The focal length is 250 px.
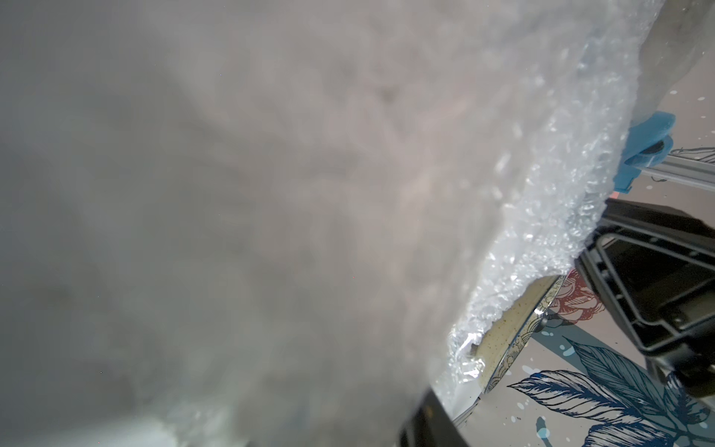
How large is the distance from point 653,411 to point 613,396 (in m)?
0.058

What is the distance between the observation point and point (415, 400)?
0.240ft

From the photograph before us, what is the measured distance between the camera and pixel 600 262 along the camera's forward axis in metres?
0.143

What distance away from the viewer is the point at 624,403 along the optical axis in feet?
1.810

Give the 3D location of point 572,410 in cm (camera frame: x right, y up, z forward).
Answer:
(51.5, -42.4, 59.5)

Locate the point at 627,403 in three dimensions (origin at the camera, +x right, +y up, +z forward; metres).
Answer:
(0.596, -0.377, 0.550)

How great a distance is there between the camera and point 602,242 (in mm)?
139

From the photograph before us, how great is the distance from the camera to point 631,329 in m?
0.140

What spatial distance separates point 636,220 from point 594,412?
2.378 ft

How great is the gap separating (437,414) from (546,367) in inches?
31.74

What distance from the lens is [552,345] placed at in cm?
65.2

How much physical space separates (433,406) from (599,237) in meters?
0.138

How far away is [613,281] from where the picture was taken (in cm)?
14.2

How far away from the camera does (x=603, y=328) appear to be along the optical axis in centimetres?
60.6

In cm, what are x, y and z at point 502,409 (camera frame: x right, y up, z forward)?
(39.3, -47.7, 67.3)

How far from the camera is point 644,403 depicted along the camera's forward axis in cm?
53.6
